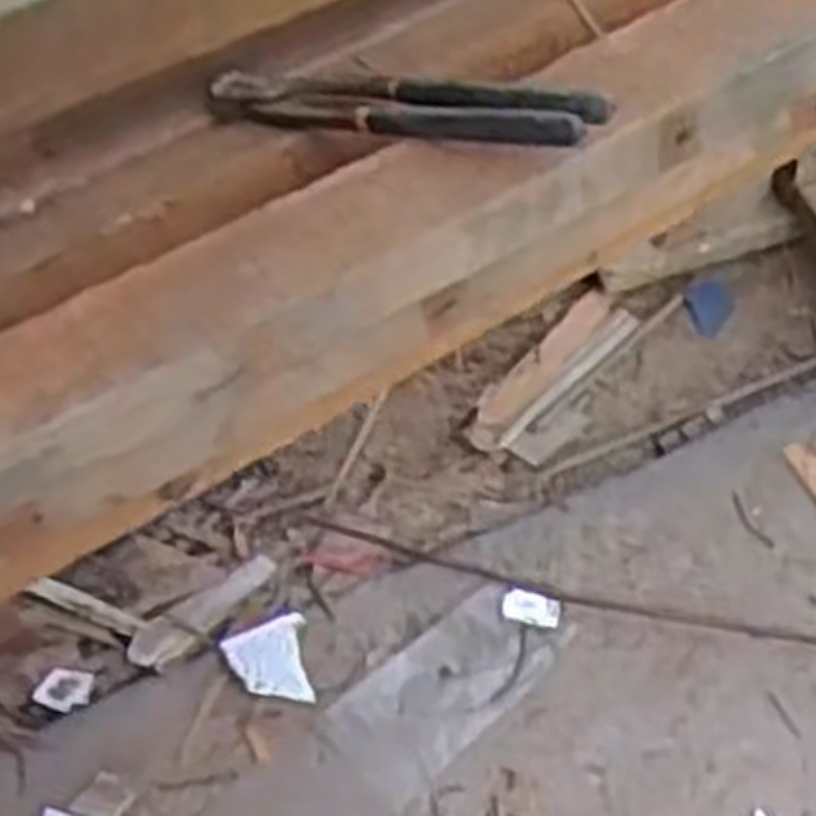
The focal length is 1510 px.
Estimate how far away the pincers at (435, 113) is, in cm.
72.2
